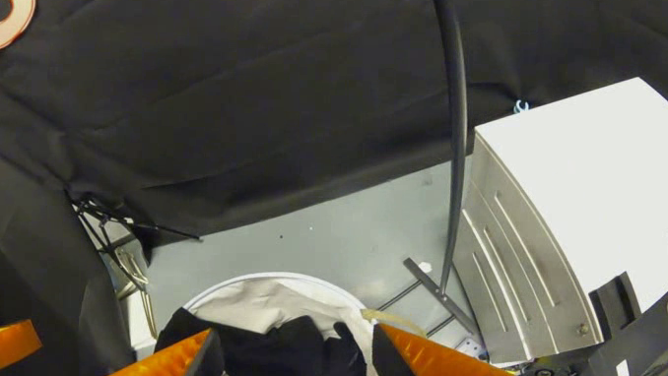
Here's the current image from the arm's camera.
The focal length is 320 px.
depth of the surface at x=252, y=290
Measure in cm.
60.7 cm.
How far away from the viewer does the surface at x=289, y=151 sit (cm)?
92.5 cm.
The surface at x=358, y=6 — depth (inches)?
24.9 in.
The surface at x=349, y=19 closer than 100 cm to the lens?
Yes.
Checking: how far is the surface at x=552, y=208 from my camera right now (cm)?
35.4 cm.
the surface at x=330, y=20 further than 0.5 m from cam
Yes.
